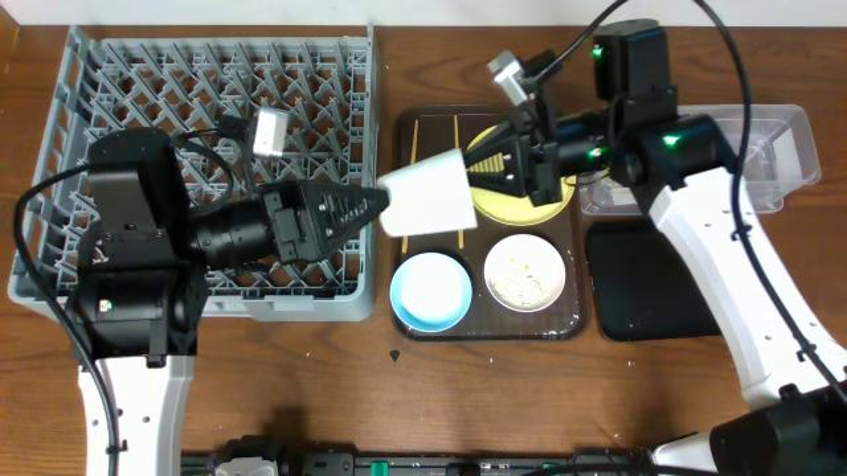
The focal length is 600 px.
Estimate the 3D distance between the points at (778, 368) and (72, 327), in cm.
49.8
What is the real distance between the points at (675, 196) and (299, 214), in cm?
29.6
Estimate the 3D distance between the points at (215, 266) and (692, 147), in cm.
40.5
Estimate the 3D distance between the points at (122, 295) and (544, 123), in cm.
38.4
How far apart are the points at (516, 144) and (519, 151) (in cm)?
0.8
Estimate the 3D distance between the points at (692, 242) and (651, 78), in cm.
14.8
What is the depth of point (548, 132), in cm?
54.5
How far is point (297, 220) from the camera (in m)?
0.470
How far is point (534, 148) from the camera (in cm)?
58.2
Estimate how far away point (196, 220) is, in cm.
49.1
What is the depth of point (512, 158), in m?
0.576
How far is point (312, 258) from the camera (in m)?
0.477
